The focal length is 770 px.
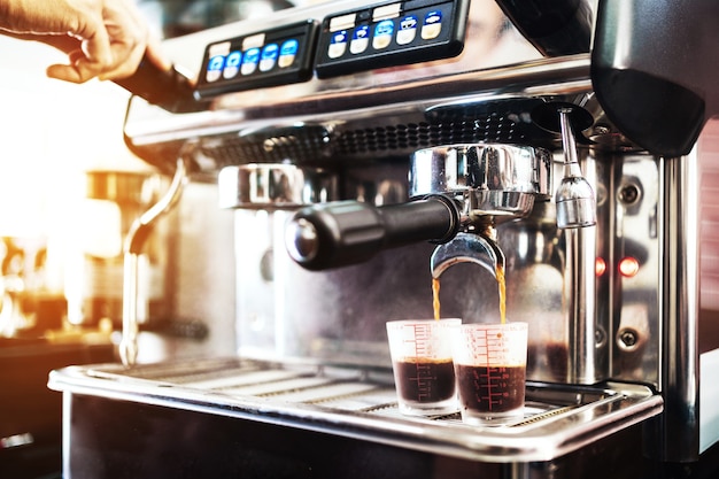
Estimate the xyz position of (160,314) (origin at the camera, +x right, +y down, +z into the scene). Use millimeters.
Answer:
(-369, 138, 1421)

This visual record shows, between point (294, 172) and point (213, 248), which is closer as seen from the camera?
point (294, 172)

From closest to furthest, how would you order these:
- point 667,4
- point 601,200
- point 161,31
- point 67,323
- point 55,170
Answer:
point 667,4 < point 601,200 < point 161,31 < point 67,323 < point 55,170

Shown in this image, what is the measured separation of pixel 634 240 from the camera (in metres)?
0.79

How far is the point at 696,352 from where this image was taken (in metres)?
0.74

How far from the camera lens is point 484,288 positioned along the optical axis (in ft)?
2.79

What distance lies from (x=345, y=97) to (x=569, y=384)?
1.21 ft

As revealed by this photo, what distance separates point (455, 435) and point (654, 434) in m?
0.30

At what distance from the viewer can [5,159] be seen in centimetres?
204

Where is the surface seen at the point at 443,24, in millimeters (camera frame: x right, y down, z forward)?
(78, -199, 712)

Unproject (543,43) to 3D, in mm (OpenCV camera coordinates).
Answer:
(157, -168, 655)

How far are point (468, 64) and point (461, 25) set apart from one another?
4 cm

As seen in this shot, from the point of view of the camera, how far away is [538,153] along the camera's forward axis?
704 mm

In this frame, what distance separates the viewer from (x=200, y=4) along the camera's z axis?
44.2 inches

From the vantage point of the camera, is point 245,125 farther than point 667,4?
Yes

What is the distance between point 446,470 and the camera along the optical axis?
546mm

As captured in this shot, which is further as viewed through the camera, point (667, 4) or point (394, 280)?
point (394, 280)

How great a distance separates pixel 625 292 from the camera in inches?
31.0

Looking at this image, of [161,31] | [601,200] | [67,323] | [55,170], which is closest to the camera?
[601,200]

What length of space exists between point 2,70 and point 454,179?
4.73 feet

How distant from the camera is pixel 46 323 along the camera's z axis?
1662mm

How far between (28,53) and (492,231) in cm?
130

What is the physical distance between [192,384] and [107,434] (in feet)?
0.34
